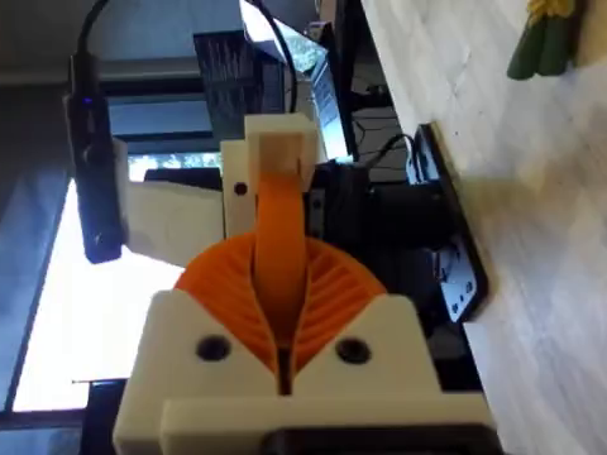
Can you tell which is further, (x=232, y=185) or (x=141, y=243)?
(x=141, y=243)

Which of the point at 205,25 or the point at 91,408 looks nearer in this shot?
the point at 91,408

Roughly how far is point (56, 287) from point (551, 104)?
3.288m

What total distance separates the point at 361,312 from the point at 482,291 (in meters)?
0.288

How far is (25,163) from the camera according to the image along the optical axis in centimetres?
359.1

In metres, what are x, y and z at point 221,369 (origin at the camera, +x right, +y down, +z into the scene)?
(-0.019, 0.034, 0.109)

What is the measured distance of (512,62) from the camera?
279 millimetres

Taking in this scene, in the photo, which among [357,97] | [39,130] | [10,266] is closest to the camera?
[357,97]

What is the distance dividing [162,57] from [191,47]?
11.67 inches

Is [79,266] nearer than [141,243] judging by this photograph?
No

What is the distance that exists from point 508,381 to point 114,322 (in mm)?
2934

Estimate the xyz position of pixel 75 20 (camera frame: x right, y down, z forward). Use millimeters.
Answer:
(-1903, -1729, 3702)

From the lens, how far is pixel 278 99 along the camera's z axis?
235.7 cm

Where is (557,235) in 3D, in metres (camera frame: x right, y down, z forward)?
(0.154, 0.005, 0.293)

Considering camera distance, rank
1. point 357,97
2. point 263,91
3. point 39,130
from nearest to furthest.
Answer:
1. point 357,97
2. point 263,91
3. point 39,130

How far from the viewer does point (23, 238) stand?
3.204 meters

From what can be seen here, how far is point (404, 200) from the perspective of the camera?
1.474ft

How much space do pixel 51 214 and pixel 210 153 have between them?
4.675 ft

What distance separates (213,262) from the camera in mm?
152

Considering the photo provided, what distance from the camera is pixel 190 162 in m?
4.048

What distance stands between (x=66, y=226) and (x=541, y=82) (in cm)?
350.0

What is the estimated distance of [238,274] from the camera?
14.6 cm

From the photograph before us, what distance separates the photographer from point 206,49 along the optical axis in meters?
2.185
